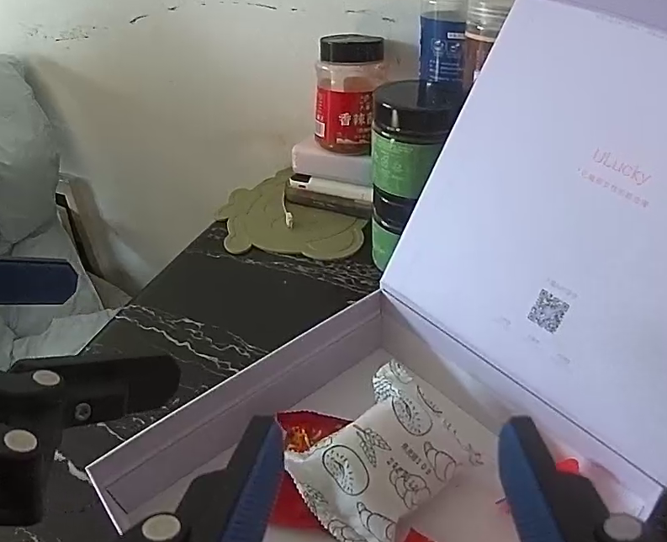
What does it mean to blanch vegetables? Boil briefly, then cool in ice water
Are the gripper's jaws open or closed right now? Open, jaws spread apart
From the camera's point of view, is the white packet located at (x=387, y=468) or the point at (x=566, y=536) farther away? The white packet located at (x=387, y=468), by depth.
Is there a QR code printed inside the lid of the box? Yes, there is a QR code on the inside of the lid.
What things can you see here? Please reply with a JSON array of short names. ["open white box", "white patterned packet", "red packet", "jar with red label", "green jars with black lids", "olive green mat", "black marble-look tabletop", "gripper jaws"]
